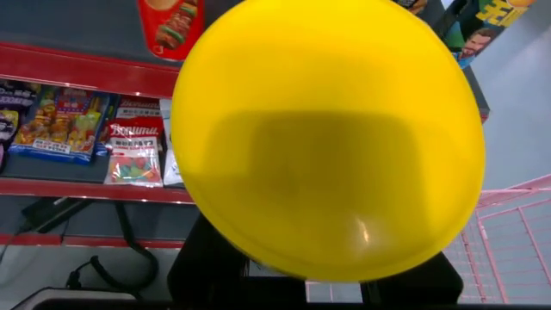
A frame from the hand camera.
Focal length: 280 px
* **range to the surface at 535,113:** 201cm
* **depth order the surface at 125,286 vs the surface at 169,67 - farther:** The surface at 125,286
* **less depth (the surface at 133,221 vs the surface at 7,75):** The surface at 7,75
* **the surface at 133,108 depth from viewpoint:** 72cm
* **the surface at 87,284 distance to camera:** 97cm
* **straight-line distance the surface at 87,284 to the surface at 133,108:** 68cm
